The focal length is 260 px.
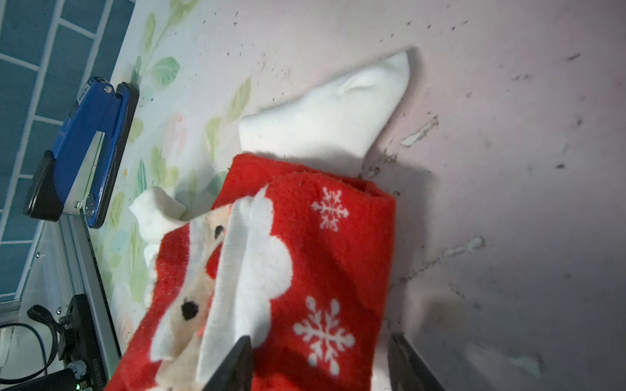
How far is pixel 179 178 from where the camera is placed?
0.693ft

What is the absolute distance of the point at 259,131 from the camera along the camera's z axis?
5.71 inches

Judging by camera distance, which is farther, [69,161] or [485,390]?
[69,161]

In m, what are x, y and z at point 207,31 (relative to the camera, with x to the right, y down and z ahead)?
(-0.083, -0.121, 0.207)

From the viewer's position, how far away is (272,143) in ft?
0.46

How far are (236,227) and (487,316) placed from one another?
94mm

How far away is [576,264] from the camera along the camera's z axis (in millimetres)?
80

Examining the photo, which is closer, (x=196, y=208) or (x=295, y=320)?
(x=295, y=320)

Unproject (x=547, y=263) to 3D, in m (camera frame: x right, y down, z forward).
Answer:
(0.074, 0.020, 0.083)

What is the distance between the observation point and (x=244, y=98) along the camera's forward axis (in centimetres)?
17.4

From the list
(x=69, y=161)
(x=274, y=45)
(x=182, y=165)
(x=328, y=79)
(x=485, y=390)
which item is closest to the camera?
(x=485, y=390)

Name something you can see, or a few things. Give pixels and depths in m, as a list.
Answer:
- snowflake cuff (324,260): 0.091 m

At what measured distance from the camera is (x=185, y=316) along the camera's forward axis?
0.10m

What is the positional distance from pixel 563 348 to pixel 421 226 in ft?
0.17

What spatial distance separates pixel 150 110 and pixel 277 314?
24.3 cm

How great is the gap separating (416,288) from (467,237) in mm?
26

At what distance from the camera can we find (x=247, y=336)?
0.09 meters

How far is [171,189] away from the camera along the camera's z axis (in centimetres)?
21.7
